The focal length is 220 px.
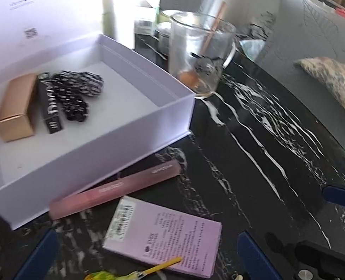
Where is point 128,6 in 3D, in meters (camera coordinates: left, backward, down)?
(0.072, -0.339, -0.248)

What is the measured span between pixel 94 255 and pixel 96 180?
2.89 inches

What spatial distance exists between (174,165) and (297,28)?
55.7cm

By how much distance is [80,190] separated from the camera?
0.625 ft

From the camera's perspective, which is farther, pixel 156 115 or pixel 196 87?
pixel 196 87

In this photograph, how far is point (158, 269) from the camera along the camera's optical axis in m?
0.140

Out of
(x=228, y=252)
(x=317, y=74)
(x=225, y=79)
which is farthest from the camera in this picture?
(x=317, y=74)

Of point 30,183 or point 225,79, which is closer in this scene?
point 30,183

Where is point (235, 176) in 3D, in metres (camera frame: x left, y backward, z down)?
(-0.070, -0.229, 0.038)

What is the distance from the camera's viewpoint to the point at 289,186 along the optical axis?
229mm

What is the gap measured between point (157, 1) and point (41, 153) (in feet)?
1.400

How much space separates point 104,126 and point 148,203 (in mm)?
119

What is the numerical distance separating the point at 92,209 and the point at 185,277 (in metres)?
0.104

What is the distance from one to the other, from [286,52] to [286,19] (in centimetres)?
10.4

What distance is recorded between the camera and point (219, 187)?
0.711 feet

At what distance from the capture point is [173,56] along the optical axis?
27.9cm

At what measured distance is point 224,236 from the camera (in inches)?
7.14

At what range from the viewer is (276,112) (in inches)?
12.68

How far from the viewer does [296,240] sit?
183mm

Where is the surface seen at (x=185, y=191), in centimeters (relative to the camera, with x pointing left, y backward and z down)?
(-1.4, -20.9, 5.0)

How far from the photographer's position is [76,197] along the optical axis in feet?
0.576

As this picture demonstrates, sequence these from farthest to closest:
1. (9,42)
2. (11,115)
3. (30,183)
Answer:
(9,42)
(11,115)
(30,183)
